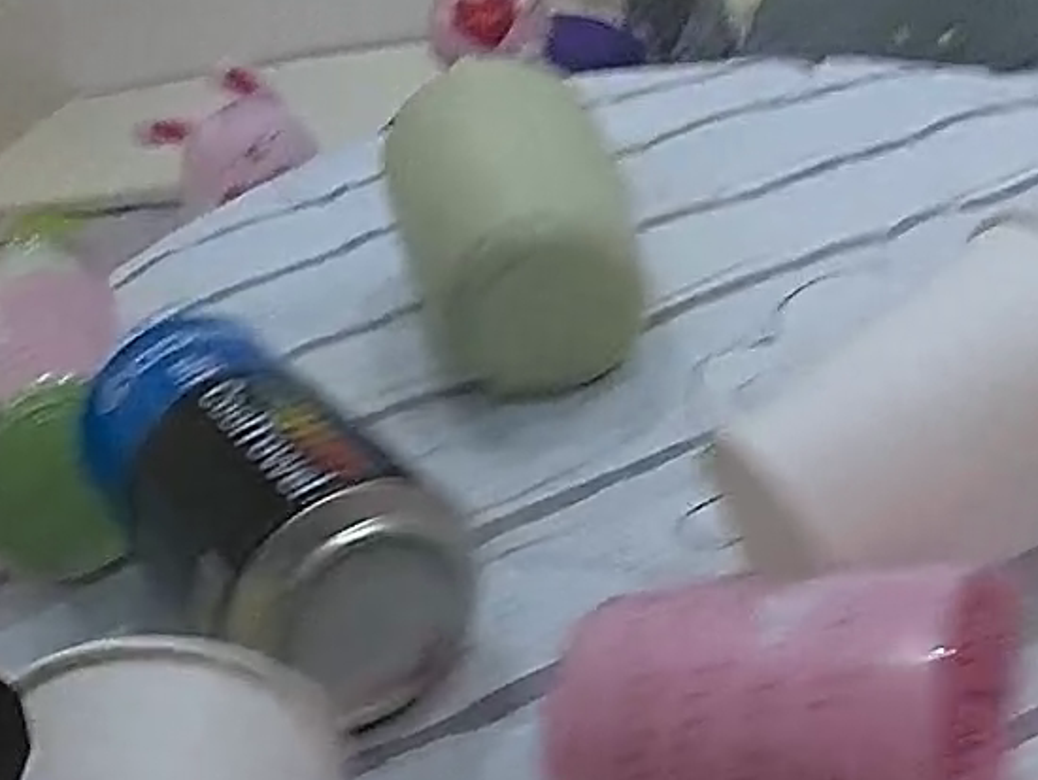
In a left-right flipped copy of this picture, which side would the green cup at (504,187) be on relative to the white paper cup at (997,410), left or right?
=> right
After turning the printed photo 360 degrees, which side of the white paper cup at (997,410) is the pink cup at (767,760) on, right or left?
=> left
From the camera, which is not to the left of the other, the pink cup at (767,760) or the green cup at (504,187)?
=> the pink cup
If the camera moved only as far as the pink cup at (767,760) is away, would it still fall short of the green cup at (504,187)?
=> yes
